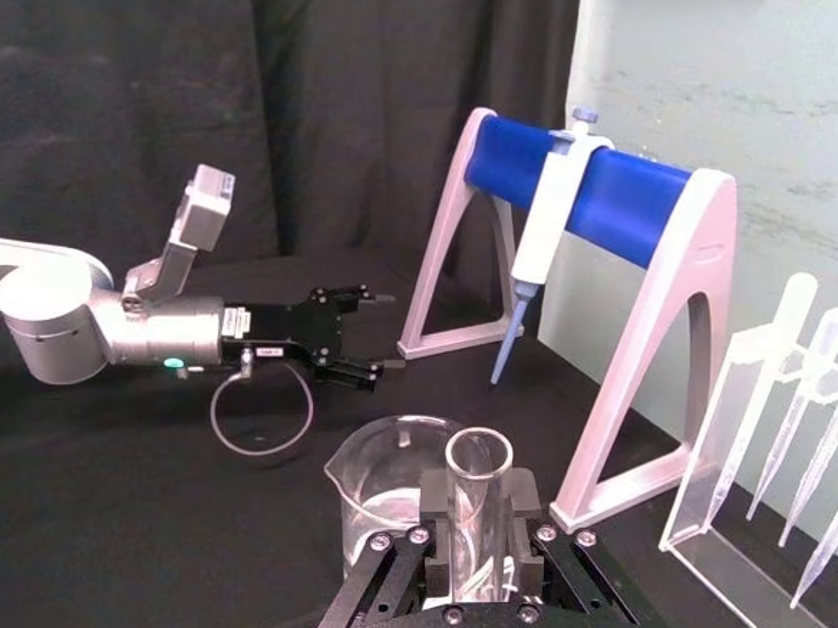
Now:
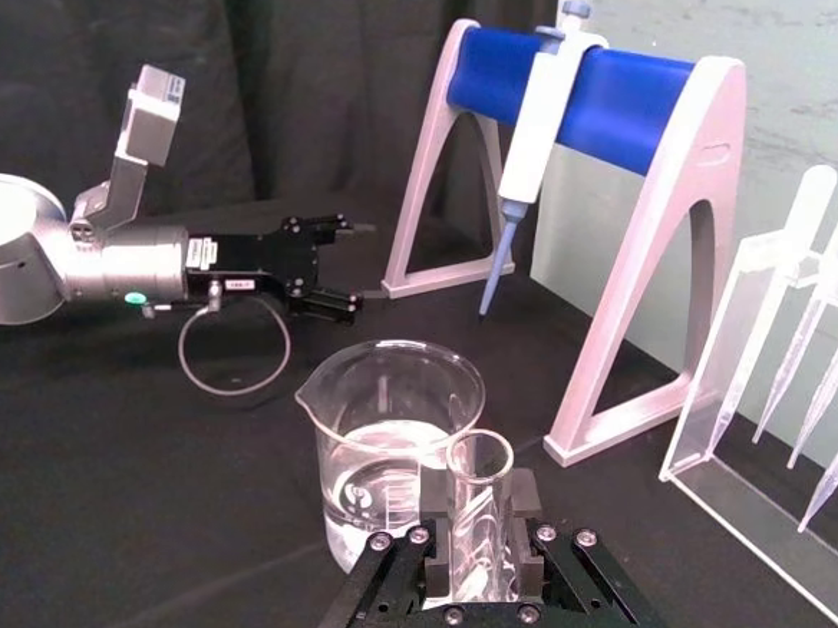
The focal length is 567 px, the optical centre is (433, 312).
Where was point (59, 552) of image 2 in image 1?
[95, 605]
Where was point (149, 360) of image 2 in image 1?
[180, 417]
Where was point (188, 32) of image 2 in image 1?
[225, 104]
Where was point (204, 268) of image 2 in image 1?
[238, 337]
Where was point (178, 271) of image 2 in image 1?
[215, 340]
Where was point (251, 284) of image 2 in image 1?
[280, 352]
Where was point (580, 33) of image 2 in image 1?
[588, 137]
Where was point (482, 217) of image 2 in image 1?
[493, 280]
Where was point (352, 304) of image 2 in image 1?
[373, 373]
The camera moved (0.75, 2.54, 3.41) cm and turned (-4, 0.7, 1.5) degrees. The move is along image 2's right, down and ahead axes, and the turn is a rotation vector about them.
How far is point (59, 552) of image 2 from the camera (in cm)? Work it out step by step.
Same point in image 1: (95, 605)
Lens distortion: small
With the camera's turn undone = (95, 605) rotated by (4, -0.7, -1.5) degrees = (104, 567)
Disparity in x = 104 - 59 = 45 px
Pixels from centre = 104 - 433 = -329 px
Depth = (focal length * move right - pixels from centre * move ahead) / disparity = (567 * 0.75 - (-329) * 3.41) / 45 = (425.25 - (-1121.89)) / 45 = 1547.14 / 45 = 34.4 cm
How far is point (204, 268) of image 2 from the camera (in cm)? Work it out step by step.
Same point in image 1: (238, 337)
Lens distortion: small
With the camera's turn undone = (238, 337) rotated by (4, -0.7, -1.5) degrees = (231, 303)
Disparity in y = 303 - 268 = 35 px
Pixels from centre = 303 - 312 = -9 px
Depth = (focal length * move down - pixels from centre * move ahead) / disparity = (567 * 2.54 - (-9) * 3.41) / 35 = (1440.18 - (-30.69)) / 35 = 1470.87 / 35 = 42.0 cm
